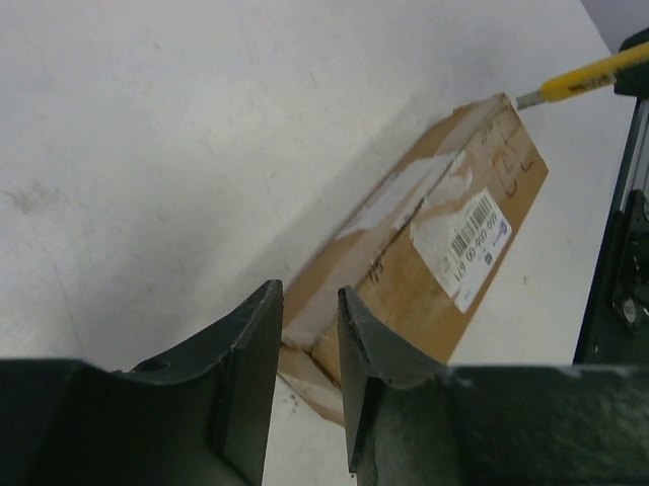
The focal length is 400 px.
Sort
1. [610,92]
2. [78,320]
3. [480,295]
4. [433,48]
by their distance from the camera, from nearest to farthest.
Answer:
[78,320] < [480,295] < [433,48] < [610,92]

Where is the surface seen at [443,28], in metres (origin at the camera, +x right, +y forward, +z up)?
(0.112, 0.366, 0.203)

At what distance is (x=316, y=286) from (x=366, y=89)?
0.555 feet

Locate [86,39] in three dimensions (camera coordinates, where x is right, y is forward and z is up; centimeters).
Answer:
(-12.3, 20.6, 10.9)

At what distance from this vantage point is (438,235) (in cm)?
22.2

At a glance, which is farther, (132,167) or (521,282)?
(521,282)

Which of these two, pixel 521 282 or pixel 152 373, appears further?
pixel 521 282

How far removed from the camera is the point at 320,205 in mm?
269

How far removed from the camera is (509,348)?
353 mm

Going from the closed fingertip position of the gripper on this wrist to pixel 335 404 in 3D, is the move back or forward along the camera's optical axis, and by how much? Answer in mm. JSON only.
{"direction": "forward", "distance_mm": 59}

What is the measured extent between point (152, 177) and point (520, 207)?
23.4 cm

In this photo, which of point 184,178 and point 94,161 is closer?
point 94,161

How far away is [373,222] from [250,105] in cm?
10.7

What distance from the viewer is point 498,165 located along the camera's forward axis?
26.2 centimetres

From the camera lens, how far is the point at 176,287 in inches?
8.38

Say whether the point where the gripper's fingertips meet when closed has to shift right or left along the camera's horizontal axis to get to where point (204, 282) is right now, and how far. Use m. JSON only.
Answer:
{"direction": "left", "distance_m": 0.060}

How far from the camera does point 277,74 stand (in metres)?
0.265

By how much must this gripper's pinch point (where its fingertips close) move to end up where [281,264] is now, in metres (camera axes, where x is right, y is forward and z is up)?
(-0.020, 0.098, 0.006)

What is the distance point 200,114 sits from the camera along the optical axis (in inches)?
9.19

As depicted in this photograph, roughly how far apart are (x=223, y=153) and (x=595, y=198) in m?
0.460

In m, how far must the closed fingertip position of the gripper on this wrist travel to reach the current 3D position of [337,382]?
0.056

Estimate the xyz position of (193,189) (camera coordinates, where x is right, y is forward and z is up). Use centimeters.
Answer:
(-7.3, 22.5, 3.3)

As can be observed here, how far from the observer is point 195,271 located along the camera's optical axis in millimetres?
219

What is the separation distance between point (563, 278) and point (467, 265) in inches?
9.91

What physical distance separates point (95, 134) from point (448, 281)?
0.202 meters

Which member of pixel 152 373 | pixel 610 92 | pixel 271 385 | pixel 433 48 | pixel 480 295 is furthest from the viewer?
pixel 610 92

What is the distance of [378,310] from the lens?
196 mm
